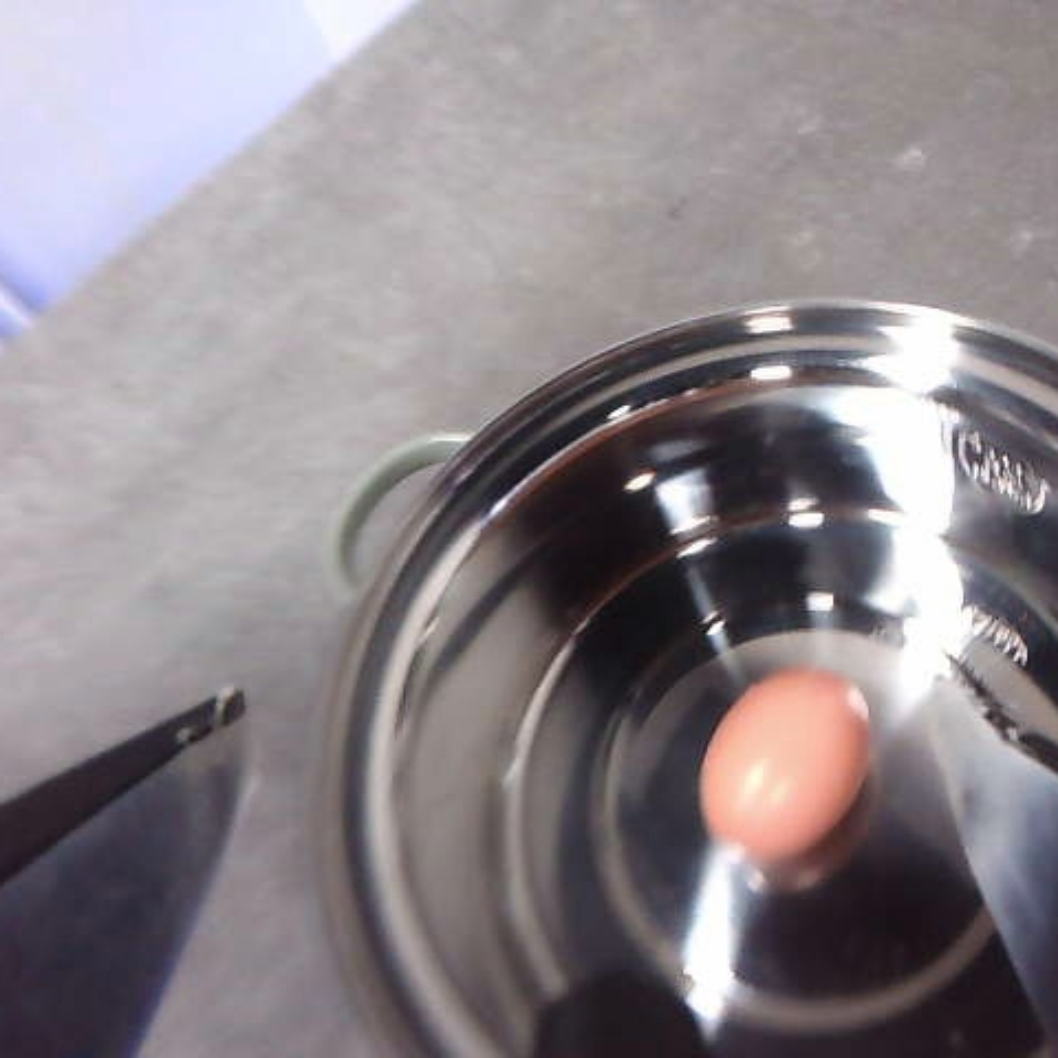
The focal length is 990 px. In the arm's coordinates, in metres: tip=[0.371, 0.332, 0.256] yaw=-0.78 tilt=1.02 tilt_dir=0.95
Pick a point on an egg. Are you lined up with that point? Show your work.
Egg: at (785, 765)
Where the gripper would land if lowered vertically: (755, 998)
Gap right in the image ≈ 0.017 m
Gap up in the image ≈ 0.049 m
Image right, in the arm's axes = (cos(yaw), sin(yaw)) = (cos(-0.78), sin(-0.78)) = (0.711, -0.703)
Image up, in the arm's axes = (-sin(yaw), cos(yaw)) = (0.703, 0.711)
Move = gap right × image right + gap up × image up = 0.017 × (0.711, -0.703) + 0.049 × (0.703, 0.711) = (0.047, 0.023) m
New position = tip + move = (0.371, 0.332) + (0.047, 0.023) = (0.418, 0.355) m
Length of the move = √(0.047² + 0.023²) = 0.052 m
Lined up (within 0.02 m)? 0.052 ≥ 0.02, so no
